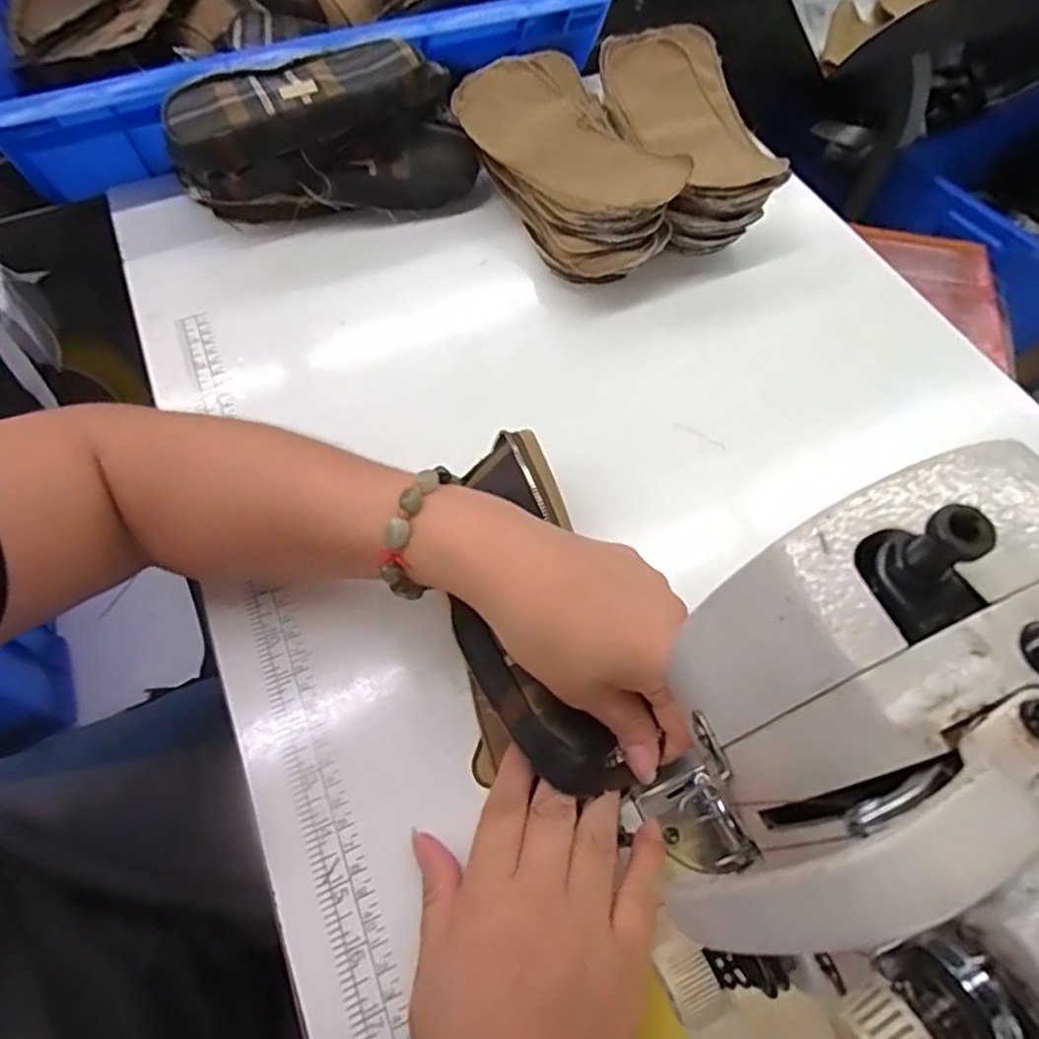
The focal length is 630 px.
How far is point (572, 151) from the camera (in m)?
0.45
